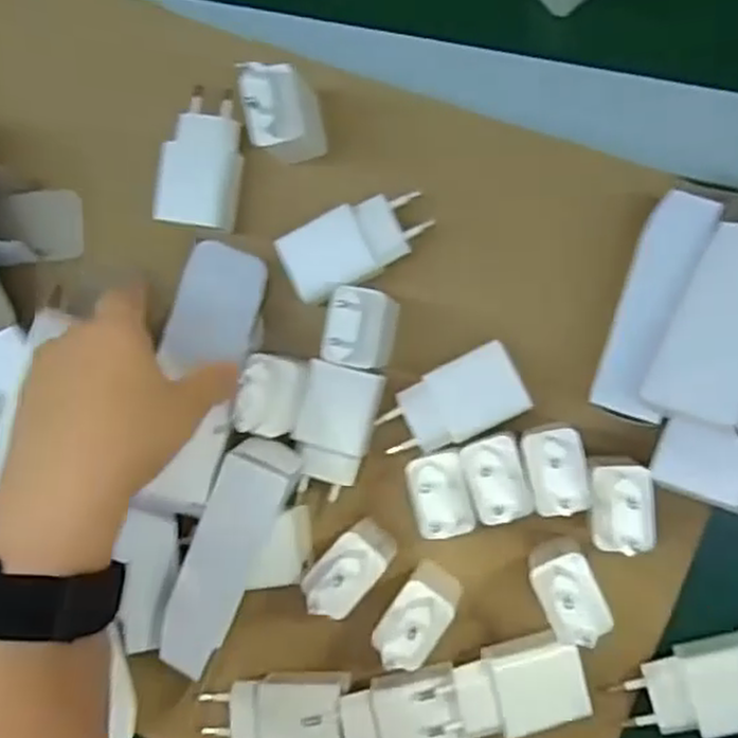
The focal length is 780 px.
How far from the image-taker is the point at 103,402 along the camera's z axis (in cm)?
30.7

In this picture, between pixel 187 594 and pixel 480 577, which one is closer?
pixel 187 594

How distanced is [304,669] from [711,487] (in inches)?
9.41

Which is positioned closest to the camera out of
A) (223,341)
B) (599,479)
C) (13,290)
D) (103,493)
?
(103,493)

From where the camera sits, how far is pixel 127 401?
317mm

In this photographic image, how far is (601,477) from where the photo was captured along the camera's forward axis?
0.366 meters

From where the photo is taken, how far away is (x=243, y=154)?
440 millimetres

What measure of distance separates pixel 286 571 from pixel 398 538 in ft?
0.212

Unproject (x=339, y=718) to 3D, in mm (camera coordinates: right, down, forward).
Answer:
(-15, 179, 409)

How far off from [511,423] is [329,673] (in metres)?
0.172

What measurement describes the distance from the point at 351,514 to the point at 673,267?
213 millimetres

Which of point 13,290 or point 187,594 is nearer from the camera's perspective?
point 187,594

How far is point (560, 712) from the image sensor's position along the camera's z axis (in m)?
0.382

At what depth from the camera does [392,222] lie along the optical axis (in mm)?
413

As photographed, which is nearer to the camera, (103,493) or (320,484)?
(103,493)

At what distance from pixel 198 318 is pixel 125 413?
101 millimetres

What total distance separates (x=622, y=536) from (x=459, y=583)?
10.8 centimetres

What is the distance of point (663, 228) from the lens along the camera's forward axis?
35.8cm

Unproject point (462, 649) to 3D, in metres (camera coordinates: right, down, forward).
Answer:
(0.050, 0.149, 0.420)

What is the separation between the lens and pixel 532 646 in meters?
0.391

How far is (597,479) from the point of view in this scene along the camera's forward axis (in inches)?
14.42

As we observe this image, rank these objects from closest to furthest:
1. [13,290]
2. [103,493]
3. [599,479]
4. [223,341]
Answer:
[103,493] < [599,479] < [223,341] < [13,290]

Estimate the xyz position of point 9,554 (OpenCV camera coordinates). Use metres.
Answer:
(-0.125, 0.064, 0.281)
